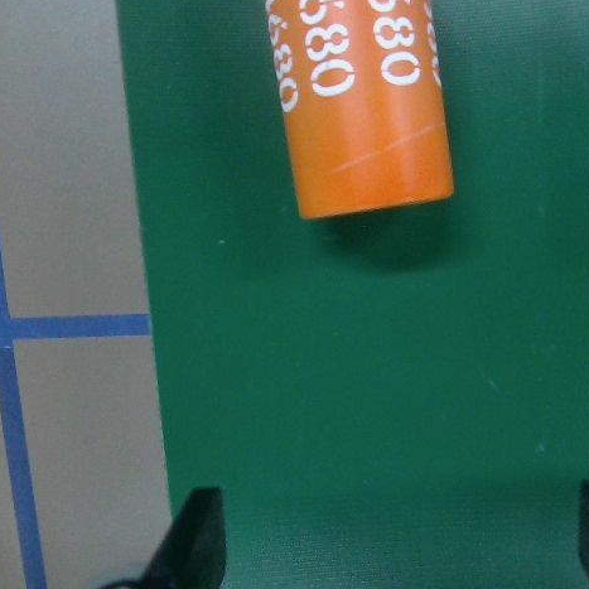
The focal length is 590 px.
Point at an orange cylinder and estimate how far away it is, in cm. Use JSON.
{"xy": [356, 58], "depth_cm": 15.3}
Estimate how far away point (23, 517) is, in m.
0.279
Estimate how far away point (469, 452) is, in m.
0.203
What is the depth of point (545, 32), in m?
0.183
